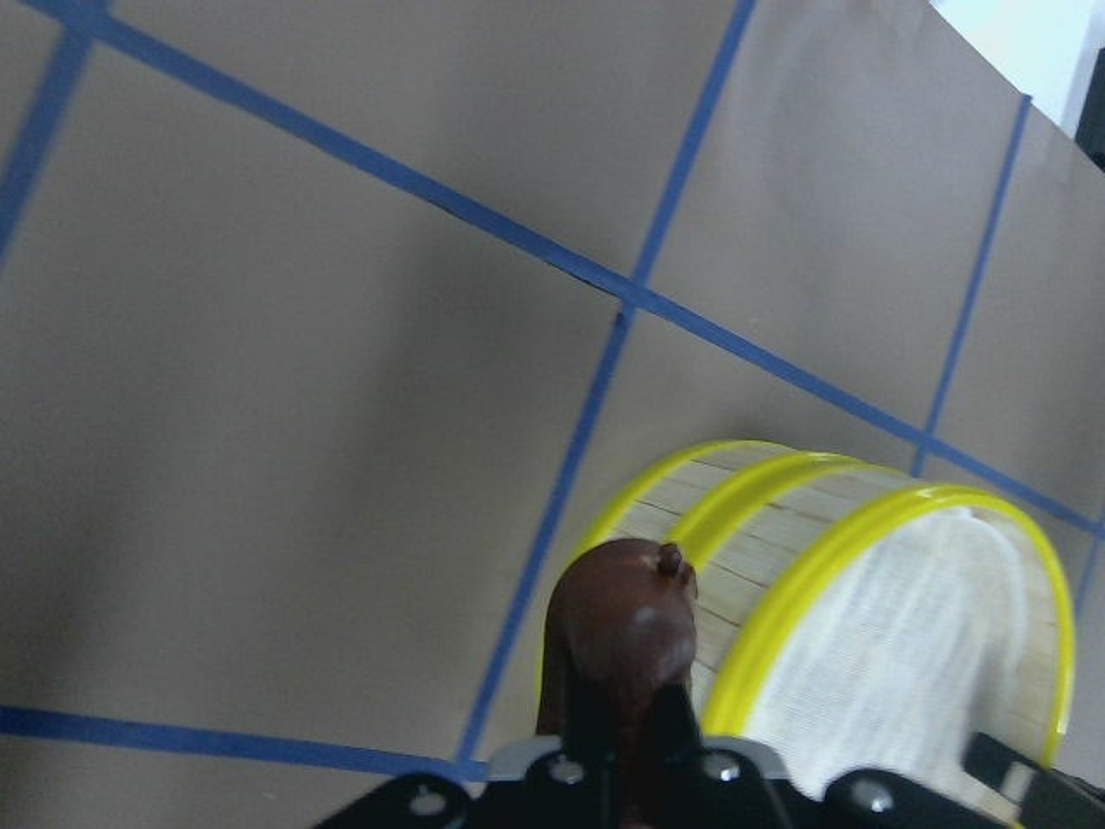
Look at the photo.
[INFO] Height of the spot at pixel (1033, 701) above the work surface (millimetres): 114
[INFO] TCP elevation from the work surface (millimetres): 198
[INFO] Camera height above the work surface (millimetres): 326
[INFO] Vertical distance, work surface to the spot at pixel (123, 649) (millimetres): 0
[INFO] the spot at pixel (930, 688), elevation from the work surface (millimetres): 90
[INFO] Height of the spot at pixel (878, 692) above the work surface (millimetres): 90
